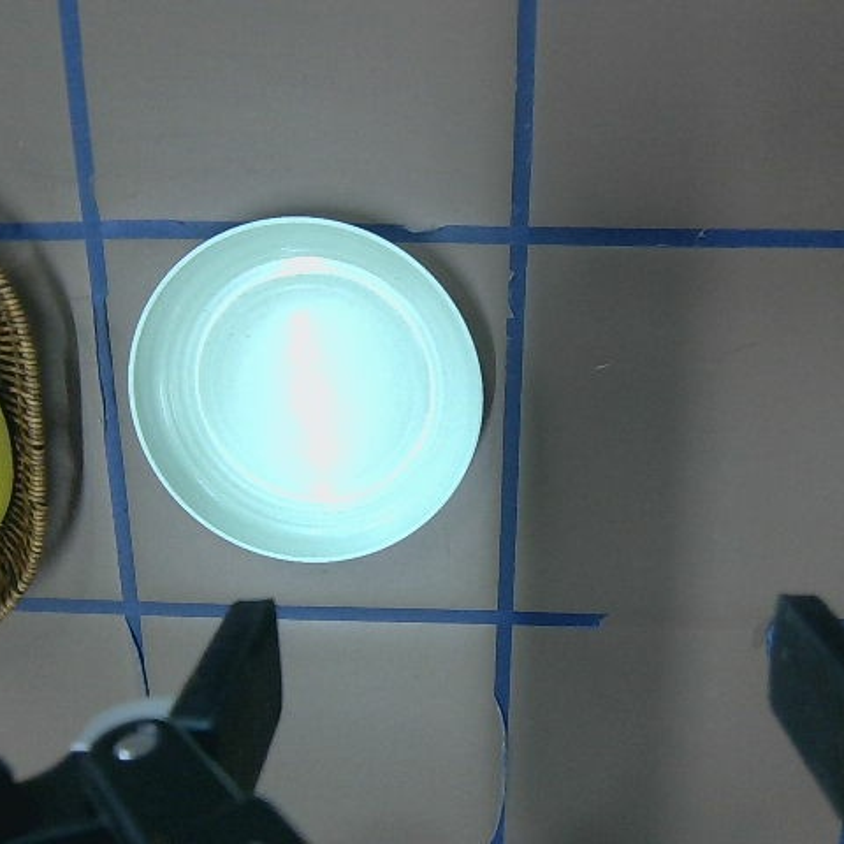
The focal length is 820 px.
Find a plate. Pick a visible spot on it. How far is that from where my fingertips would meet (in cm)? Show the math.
Where the fingertips would meet: at (523, 618), depth ≈ 15.9 cm
Plate: at (306, 373), depth ≈ 47.2 cm
Ahead = object depth - fingertip depth = 47.2 - 15.9 = 31.3 cm
Right of the fingertips ≈ -10.2 cm
Down from the fingertips ≈ -6.5 cm
Total distance = sqrt(ahead^2 + right^2 + down^2) = sqrt(31.3^2 + (-10.2)^2 + (-6.5)^2) = 33.6 cm
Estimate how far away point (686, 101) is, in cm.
43.2
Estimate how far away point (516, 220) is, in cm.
45.1
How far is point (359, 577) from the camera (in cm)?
51.3
